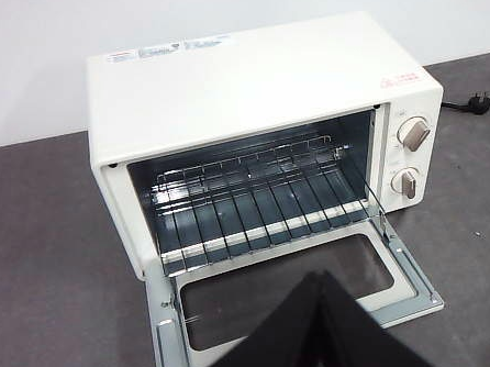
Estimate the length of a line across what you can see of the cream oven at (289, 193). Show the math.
True size ≈ 35.8 cm
Edges: (115, 223), (428, 170)
Size in the image = √((428 − 115)² + (223 − 170)²) = 317 px
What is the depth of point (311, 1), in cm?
80.4
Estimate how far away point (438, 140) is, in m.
0.793
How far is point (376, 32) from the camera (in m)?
0.617
